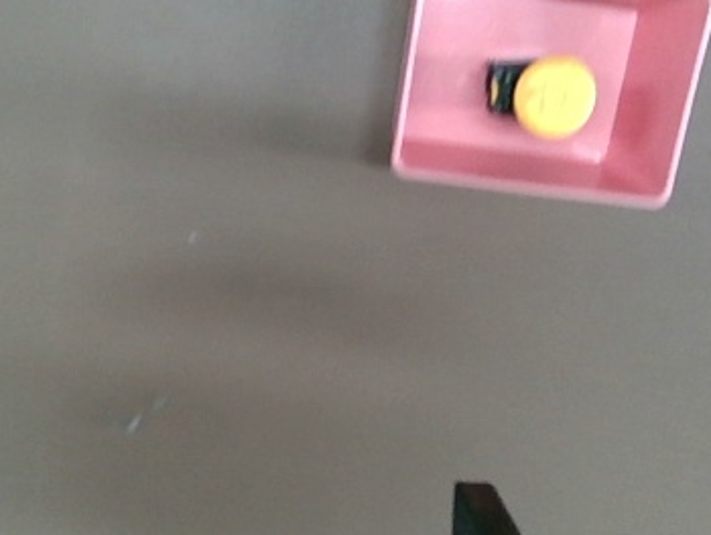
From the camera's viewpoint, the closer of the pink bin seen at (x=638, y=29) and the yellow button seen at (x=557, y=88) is the yellow button.
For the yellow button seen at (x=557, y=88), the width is 38 millimetres.
